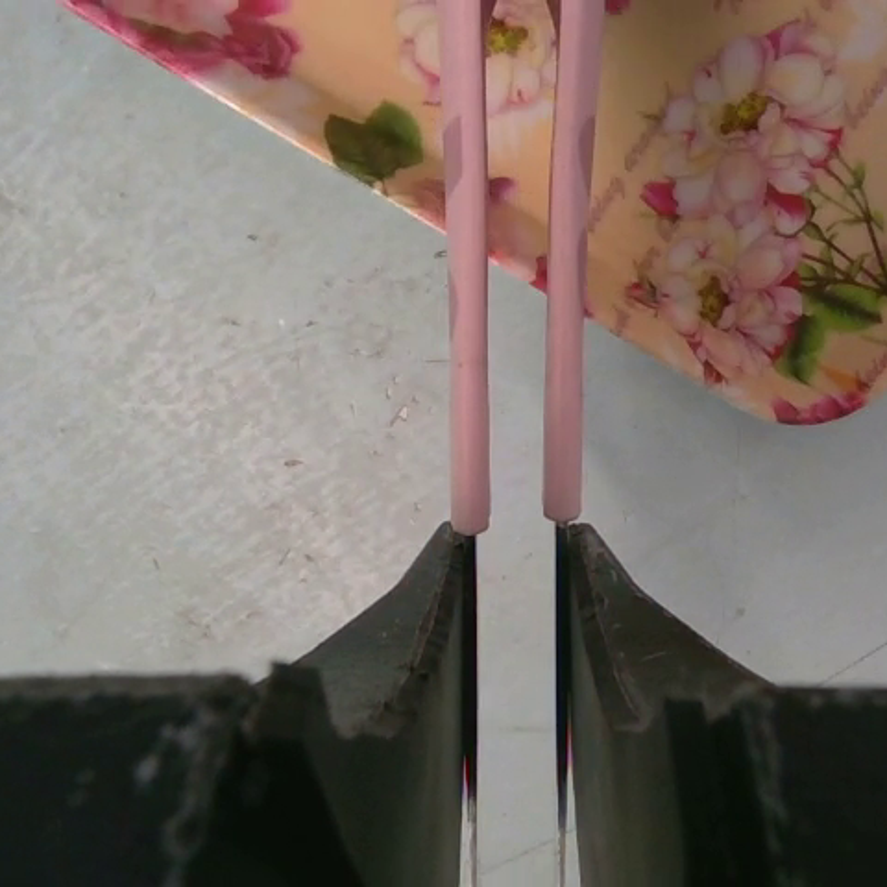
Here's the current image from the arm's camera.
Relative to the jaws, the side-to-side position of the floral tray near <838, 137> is 2.6in right.
